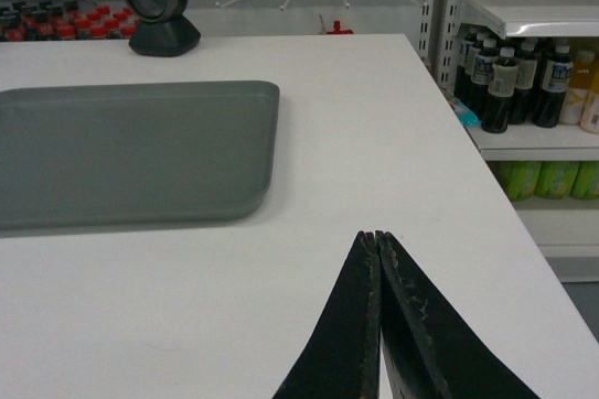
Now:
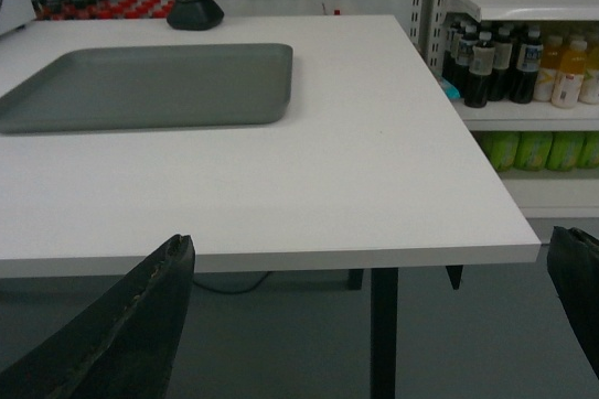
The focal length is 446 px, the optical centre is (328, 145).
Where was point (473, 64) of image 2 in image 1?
[493, 84]
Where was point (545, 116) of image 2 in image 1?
[572, 143]
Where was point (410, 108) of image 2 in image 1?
[439, 185]
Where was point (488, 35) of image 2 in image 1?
[510, 52]
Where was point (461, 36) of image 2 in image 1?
[478, 51]
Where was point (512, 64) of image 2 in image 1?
[536, 83]
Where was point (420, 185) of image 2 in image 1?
hidden
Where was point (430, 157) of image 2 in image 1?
[479, 284]
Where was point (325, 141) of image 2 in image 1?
[321, 251]
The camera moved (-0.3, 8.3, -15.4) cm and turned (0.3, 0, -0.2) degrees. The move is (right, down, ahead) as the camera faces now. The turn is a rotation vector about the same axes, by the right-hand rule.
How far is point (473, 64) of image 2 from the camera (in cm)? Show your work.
Match in image 1: (493, 84)
Lens distortion: small
Without the rotation = (493, 84) rotated by (-0.3, 0, 0.2) degrees = (493, 87)
Parallax in y = 87 − 64 = 23 px
Pixels from centre = 87 − 145 = -58 px
Depth = (focal length × move down − pixels from centre × move ahead) / parallax = (446 × 8.3 − (-58) × (-15.4)) / 23 = (3701.8 − 893.2) / 23 = 2808.6 / 23 = 122.1 cm
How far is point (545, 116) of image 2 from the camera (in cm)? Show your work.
Match in image 1: (572, 143)
Lens distortion: small
Without the rotation = (572, 143) rotated by (-0.3, 0, 0.2) degrees = (572, 146)
Parallax in y = 146 − 116 = 30 px
Pixels from centre = 146 − 145 = 1 px
Depth = (focal length × move down − pixels from centre × move ahead) / parallax = (446 × 8.3 − 1 × (-15.4)) / 30 = (3701.8 − (-15.4)) / 30 = 3717.2 / 30 = 123.9 cm
